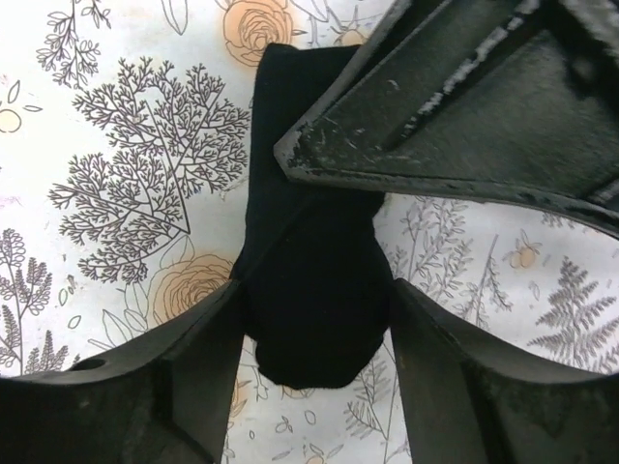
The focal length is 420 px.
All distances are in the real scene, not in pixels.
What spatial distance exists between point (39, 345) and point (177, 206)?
0.230 feet

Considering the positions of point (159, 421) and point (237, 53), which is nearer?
point (159, 421)

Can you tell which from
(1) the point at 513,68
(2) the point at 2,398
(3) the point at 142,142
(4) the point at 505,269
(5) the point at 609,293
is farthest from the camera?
(5) the point at 609,293

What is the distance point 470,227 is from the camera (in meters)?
0.20

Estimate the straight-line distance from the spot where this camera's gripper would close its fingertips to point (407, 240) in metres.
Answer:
0.06

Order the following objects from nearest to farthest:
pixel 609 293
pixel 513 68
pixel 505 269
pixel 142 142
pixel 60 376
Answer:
1. pixel 60 376
2. pixel 513 68
3. pixel 142 142
4. pixel 505 269
5. pixel 609 293

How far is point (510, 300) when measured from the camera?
0.717 feet

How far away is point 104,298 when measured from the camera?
15.5 centimetres

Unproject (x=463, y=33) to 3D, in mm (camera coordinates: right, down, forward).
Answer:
(34, -44, 92)

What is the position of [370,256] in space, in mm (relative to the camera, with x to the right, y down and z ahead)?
(20, 8, 138)

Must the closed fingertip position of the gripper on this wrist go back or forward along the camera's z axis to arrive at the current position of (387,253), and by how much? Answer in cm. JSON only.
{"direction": "forward", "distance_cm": 4.1}

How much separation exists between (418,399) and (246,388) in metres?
0.10

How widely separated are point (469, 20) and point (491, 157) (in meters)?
0.03

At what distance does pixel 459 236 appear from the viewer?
20.1 centimetres

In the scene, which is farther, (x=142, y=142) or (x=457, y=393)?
(x=142, y=142)

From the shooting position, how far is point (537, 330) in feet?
0.75

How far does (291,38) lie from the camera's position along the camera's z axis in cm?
16.1

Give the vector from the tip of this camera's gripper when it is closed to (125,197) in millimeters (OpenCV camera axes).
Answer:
(-69, -32, 3)

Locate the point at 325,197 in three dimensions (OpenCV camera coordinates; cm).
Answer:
(0.5, -1.1, 13.0)

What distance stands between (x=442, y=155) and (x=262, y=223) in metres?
0.06

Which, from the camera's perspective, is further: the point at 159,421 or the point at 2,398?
the point at 159,421

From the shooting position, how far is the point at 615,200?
0.08m

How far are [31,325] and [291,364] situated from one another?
9.4cm

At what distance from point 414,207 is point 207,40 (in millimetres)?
110

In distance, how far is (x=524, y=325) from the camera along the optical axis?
0.23 m

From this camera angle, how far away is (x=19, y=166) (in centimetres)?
14.0

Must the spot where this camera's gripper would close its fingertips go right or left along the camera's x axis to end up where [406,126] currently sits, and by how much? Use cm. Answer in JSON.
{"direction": "right", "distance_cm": 2.2}
